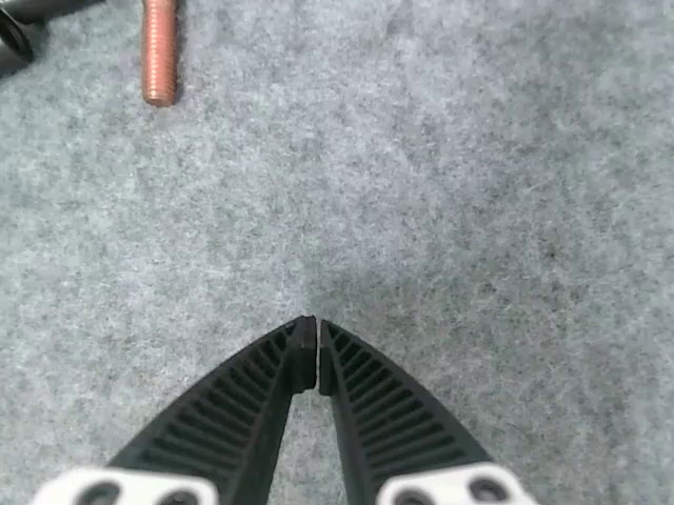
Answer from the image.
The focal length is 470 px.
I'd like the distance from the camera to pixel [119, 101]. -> approximately 148 millimeters
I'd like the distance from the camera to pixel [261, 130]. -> approximately 145 millimeters
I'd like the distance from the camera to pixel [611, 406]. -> approximately 132 millimeters
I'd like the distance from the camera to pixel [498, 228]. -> approximately 138 millimeters
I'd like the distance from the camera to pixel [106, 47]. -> approximately 150 millimeters
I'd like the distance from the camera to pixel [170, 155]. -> approximately 146 millimeters
